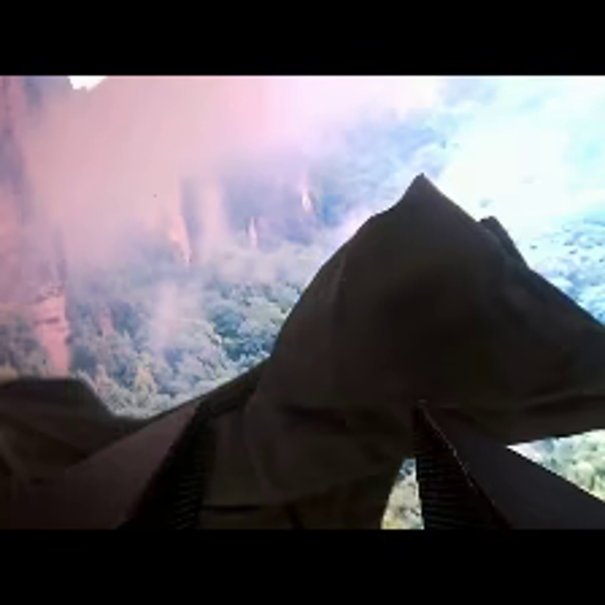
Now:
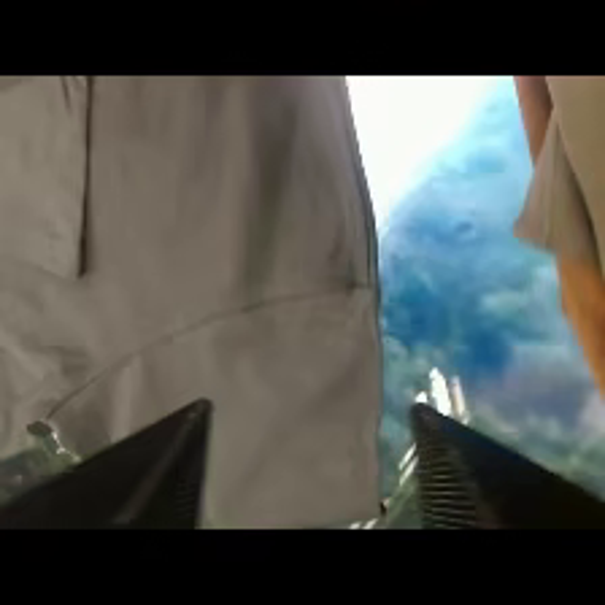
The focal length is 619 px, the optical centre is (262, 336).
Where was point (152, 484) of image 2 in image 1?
on the gripper
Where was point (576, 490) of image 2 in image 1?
on the gripper
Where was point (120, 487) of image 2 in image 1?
on the gripper
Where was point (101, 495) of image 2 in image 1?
on the gripper
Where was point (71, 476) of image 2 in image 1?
on the gripper
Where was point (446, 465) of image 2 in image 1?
on the gripper
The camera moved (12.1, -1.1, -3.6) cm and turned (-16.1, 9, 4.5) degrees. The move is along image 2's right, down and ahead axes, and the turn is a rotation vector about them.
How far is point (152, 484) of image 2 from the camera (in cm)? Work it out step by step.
Same point in image 1: it moves with the camera, so can't triangulate
Depth ~ 13.2 cm
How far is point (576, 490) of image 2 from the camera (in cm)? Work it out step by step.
Same point in image 1: it moves with the camera, so can't triangulate
Depth ~ 11.9 cm
